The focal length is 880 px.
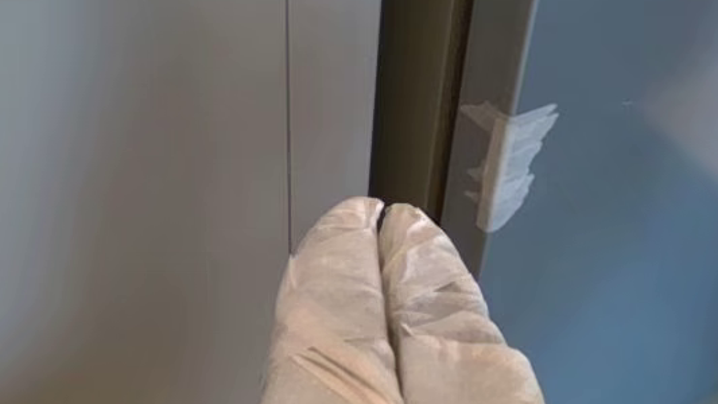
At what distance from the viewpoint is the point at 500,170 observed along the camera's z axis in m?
0.550

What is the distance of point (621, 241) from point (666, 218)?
50mm

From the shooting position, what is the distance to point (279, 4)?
1.550ft

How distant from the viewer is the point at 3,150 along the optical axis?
417 millimetres

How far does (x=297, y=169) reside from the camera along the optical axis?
1.824ft

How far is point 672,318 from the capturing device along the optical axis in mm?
916

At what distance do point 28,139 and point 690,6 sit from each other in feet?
1.336

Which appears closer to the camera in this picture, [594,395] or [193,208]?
[193,208]

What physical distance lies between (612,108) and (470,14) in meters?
0.124

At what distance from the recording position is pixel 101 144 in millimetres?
450

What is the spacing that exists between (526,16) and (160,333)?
295 mm

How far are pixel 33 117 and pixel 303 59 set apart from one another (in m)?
0.158

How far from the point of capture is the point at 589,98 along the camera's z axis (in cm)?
56.7

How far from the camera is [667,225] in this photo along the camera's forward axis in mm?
768

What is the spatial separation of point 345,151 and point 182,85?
145 mm

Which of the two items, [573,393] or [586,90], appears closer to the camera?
[586,90]

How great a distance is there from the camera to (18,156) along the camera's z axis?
1.391ft

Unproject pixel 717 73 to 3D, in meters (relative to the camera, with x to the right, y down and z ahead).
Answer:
(0.253, -0.090, 0.654)

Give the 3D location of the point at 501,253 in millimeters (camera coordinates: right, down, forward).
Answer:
(97, 36, 613)

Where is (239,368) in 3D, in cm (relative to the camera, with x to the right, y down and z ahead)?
(-9.0, 12.3, 64.4)

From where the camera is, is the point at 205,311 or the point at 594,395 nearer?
the point at 205,311
